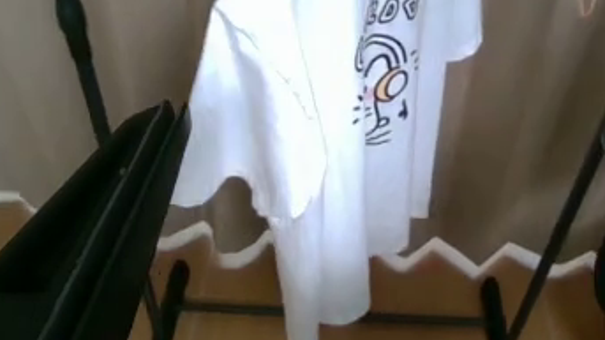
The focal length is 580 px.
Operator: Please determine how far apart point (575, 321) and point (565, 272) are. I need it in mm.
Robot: 142 millimetres
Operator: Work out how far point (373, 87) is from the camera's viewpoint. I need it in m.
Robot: 0.795 metres
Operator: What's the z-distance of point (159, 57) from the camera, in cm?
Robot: 109.8 centimetres
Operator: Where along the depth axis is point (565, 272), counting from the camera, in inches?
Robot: 57.2 inches
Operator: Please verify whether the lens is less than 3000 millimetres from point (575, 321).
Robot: Yes
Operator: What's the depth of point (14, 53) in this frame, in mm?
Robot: 1121 millimetres
